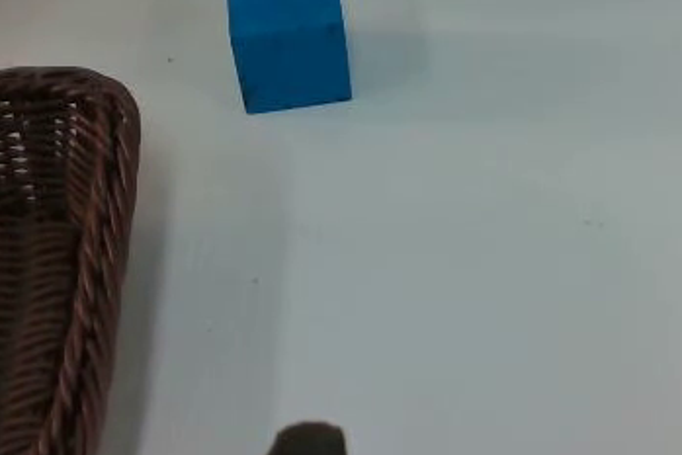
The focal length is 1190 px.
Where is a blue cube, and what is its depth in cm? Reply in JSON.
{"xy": [288, 28], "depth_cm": 50.0}
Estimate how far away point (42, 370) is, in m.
0.44
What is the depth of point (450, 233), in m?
0.49
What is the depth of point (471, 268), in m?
0.47
